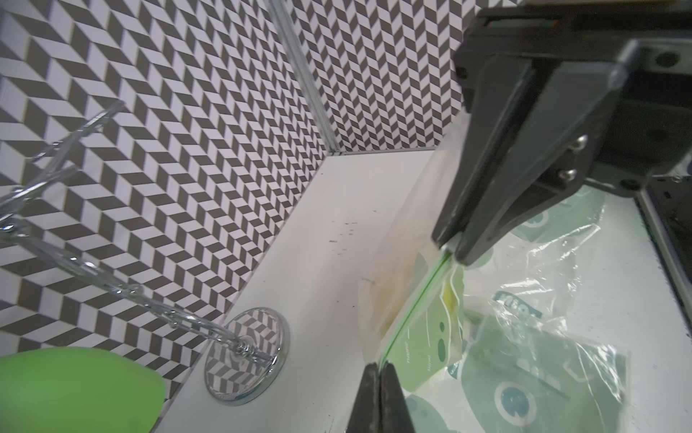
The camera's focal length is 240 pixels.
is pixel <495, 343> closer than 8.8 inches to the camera No
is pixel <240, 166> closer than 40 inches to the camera Yes
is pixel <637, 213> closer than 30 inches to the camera Yes
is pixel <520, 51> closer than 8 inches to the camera Yes
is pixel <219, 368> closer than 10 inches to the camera No
